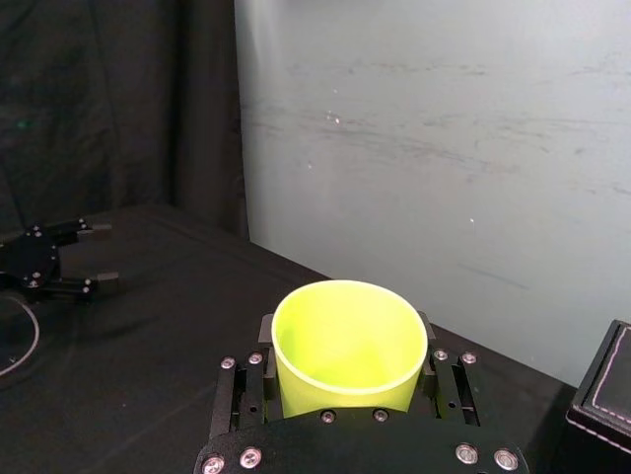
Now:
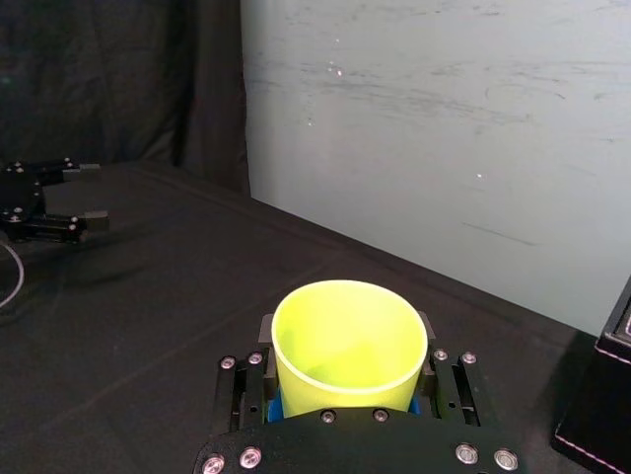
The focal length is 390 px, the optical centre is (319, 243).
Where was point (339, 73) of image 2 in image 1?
[337, 121]
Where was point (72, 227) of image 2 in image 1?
[85, 290]
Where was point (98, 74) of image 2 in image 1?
[108, 125]
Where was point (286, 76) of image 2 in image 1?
[286, 122]
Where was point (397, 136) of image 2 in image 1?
[393, 181]
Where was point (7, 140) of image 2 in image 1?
[21, 190]
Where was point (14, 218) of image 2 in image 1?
[33, 284]
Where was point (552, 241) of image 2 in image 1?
[543, 284]
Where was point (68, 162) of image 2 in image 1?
[82, 223]
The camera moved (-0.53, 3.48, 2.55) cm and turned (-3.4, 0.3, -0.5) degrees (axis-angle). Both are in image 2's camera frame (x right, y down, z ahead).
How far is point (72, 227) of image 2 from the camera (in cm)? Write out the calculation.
In image 1: (85, 290)
Lens distortion: small
Corrected for the turn = (85, 290) rotated by (3.4, -0.3, 0.5) degrees = (83, 265)
Disparity in y = 265 - 227 = 38 px
Pixels from centre = 265 - 243 = 22 px
Depth = (focal length * move down - pixels from centre * move ahead) / disparity = (390 * 3.48 - 22 * 2.55) / 38 = (1357.2 - 56.1) / 38 = 1301.1 / 38 = 34.2 cm
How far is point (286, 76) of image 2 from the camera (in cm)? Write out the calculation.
In image 1: (286, 122)
Lens distortion: small
Corrected for the turn = (286, 122) rotated by (3.4, -0.3, 0.5) degrees = (284, 96)
Disparity in y = 96 - 76 = 20 px
Pixels from centre = 96 - 243 = -147 px
Depth = (focal length * move down - pixels from centre * move ahead) / disparity = (390 * 3.48 - (-147) * 2.55) / 20 = (1357.2 - (-374.85)) / 20 = 1732.05 / 20 = 86.6 cm
